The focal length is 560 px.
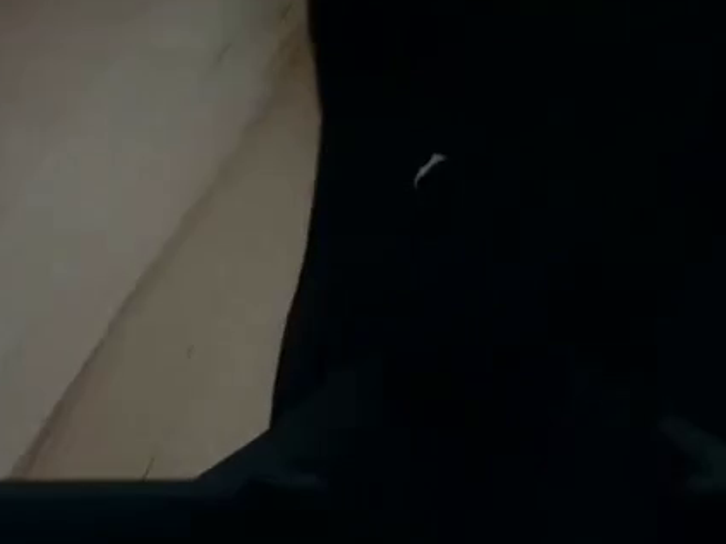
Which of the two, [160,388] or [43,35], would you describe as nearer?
[160,388]

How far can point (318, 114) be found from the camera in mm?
174

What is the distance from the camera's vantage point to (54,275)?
6.54 inches

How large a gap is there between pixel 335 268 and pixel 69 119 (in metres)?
0.100

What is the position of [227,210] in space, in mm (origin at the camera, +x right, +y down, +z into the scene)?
(-39, -18, 167)

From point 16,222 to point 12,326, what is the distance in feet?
0.105

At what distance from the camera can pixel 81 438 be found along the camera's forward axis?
15.1 cm

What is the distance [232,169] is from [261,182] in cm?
1.0

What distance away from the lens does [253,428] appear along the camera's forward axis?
0.481ft

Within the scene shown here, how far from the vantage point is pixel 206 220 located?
0.167m

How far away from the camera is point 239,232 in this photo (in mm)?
165

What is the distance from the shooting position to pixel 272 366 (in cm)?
15.1

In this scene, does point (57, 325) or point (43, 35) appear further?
point (43, 35)

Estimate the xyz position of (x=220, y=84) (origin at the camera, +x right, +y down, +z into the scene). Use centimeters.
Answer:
(-4.5, -5.9, 18.0)

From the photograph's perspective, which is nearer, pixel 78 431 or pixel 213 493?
pixel 213 493

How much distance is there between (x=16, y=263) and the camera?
6.64 inches

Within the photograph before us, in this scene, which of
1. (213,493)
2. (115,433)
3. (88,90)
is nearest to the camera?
(213,493)

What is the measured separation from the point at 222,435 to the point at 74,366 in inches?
1.81

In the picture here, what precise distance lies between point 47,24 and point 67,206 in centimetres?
7.0

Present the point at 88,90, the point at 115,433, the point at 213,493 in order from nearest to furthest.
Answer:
the point at 213,493
the point at 115,433
the point at 88,90

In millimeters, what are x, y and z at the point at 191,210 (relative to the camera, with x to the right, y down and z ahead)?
(-50, -18, 169)

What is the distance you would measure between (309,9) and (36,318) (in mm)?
126

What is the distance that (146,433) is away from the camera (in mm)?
149
